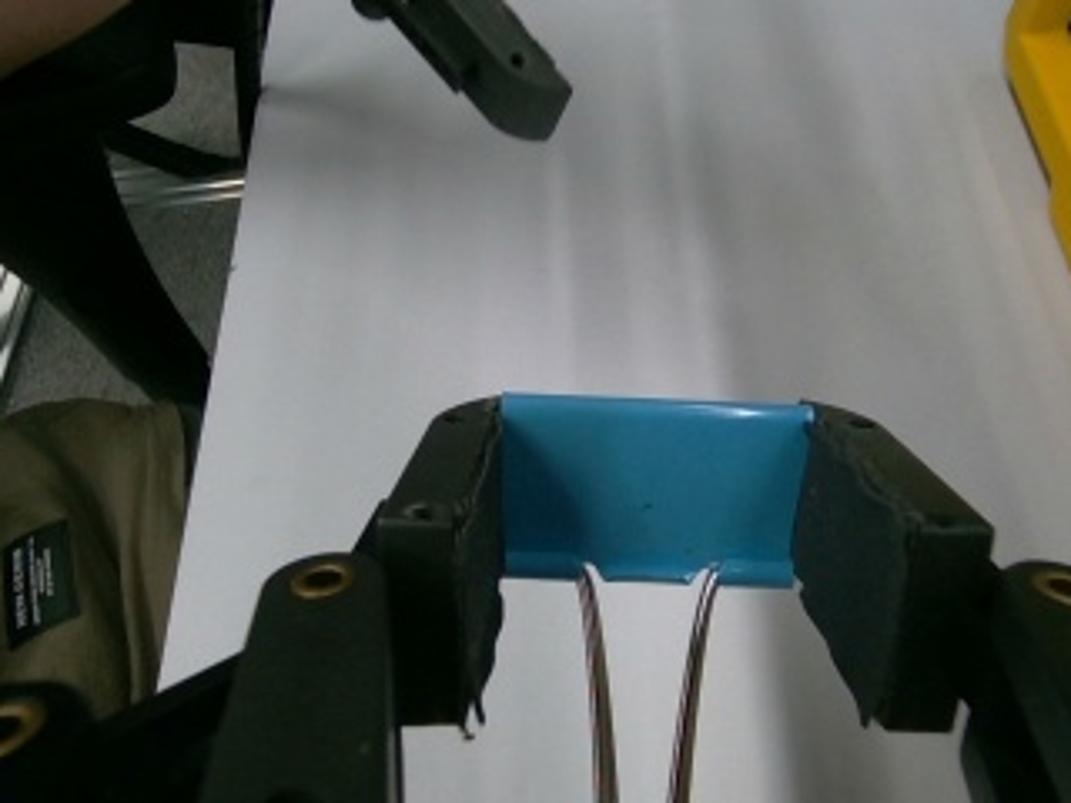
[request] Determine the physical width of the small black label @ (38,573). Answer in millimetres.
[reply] 28 millimetres
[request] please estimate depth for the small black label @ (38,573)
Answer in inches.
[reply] 11.8 inches
